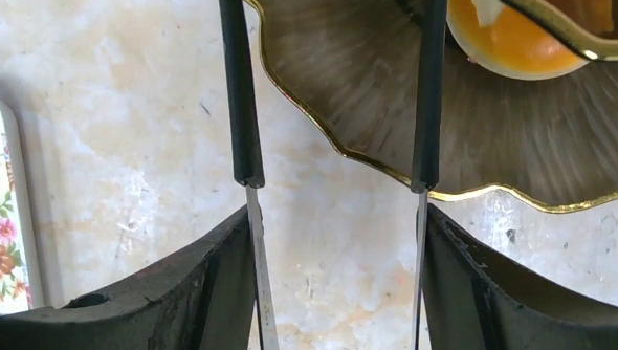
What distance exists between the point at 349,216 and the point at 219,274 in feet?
0.408

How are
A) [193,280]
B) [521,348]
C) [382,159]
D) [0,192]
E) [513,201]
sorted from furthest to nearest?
[0,192], [513,201], [382,159], [193,280], [521,348]

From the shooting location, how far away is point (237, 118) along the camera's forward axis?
12.7 centimetres

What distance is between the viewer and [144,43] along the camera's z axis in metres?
0.226

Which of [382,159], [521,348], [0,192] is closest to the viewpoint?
[521,348]

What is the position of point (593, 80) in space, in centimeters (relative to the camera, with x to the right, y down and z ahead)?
(12.3, -4.1, 18.2)

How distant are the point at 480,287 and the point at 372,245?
135mm

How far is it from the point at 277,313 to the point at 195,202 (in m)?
0.067

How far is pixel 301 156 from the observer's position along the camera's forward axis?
21.8 centimetres

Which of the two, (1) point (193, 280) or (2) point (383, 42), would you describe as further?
(2) point (383, 42)

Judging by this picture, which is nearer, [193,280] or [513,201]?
[193,280]

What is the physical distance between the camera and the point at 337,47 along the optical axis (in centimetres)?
19.5

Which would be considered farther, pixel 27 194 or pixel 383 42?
pixel 27 194

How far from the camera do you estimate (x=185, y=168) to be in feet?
0.744

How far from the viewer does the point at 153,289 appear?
8.3cm

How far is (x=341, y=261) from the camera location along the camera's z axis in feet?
0.716

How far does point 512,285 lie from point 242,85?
84mm

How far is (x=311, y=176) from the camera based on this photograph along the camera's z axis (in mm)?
218

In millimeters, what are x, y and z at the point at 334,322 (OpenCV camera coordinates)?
(13, 70, 220)

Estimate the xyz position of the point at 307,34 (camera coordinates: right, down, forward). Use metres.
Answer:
(0.000, -0.061, 0.194)

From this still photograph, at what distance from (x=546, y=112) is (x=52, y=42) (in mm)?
237

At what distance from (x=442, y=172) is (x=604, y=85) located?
0.265 ft

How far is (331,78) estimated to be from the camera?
192mm
